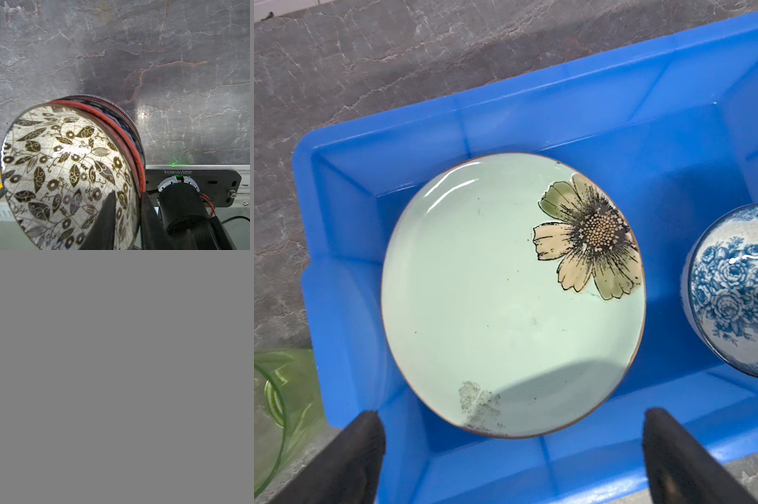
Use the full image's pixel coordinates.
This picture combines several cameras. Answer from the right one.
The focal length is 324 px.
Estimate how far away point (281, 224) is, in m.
0.296
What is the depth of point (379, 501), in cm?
17.7
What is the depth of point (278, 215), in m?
0.297
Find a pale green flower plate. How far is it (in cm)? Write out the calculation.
Location: (488, 303)
Endpoints: (381, 310), (643, 280)
Size in the image = √((643 - 381)² + (310 - 280)²) = 264 px
Physical size ≈ 19.7 cm
Distance = focal length × physical size / size in the image = 324 × 19.7 / 264 = 24.2 cm
